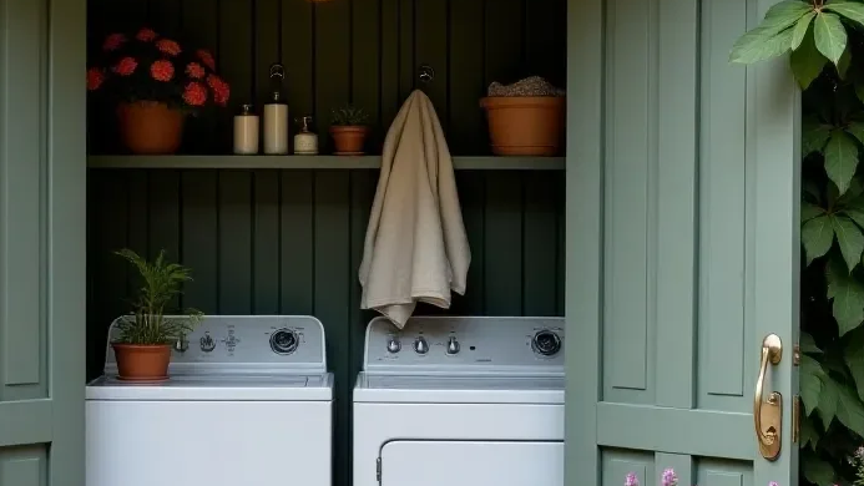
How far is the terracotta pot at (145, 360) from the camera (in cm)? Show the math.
Edge pixels: (115, 361), (170, 361)
Physical size ≈ 15.8 cm
Apparent size = 170 - 115 = 55 px
Focal length ≈ 1690 px
Distance from the camera = focal length · physical size / apparent size = 1690 · 15.8 / 55 = 485.5 cm
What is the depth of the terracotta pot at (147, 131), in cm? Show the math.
Edge pixels: (117, 119), (185, 119)
Physical size ≈ 20.5 cm
Apparent size = 185 - 117 = 68 px
Distance from the camera = focal length · physical size / apparent size = 1690 · 20.5 / 68 = 509.5 cm
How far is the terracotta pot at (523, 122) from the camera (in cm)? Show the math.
Edge pixels: (482, 109), (564, 109)
Physical size ≈ 24.6 cm
Apparent size = 564 - 482 = 82 px
Distance from the camera = focal length · physical size / apparent size = 1690 · 24.6 / 82 = 507.0 cm
